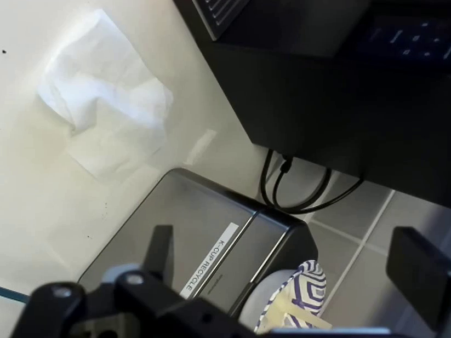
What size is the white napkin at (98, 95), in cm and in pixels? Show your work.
True span: about 17.0 cm
Opposite edges: (61, 50), (148, 157)
Span in pixels = sqrt((148 - 61)^2 + (157 - 50)^2) = 138 px
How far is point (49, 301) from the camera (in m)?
0.103
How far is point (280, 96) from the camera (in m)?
0.509
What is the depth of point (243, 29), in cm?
48.4
